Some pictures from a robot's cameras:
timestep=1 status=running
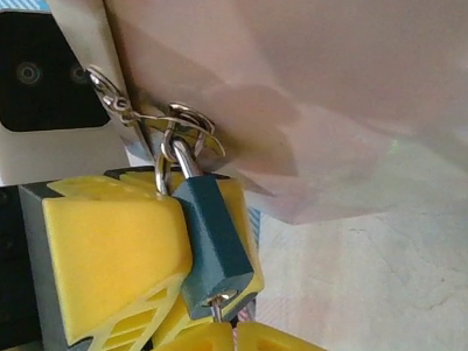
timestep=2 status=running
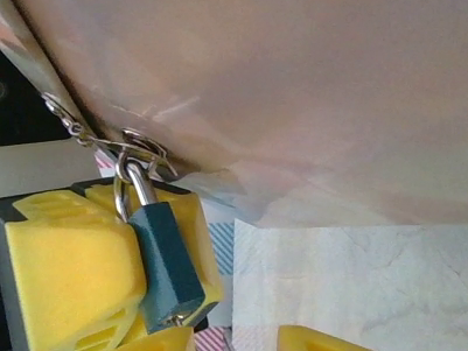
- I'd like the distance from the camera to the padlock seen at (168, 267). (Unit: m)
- Approximately 0.101 m.
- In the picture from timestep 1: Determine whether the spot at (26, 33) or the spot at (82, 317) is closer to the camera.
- The spot at (82, 317) is nearer the lens.
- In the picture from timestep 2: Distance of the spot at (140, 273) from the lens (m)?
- That's 0.104 m.
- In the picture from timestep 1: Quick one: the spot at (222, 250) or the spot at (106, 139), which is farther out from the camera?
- The spot at (106, 139) is the more distant one.
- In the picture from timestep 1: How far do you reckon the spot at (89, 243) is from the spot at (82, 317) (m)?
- I get 0.017 m.
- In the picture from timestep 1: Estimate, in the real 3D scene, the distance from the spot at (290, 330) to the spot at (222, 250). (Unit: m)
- Looks like 0.438 m.
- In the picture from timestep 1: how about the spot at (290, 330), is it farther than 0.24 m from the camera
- Yes
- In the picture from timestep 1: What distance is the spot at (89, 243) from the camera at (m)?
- Somewhere near 0.101 m.
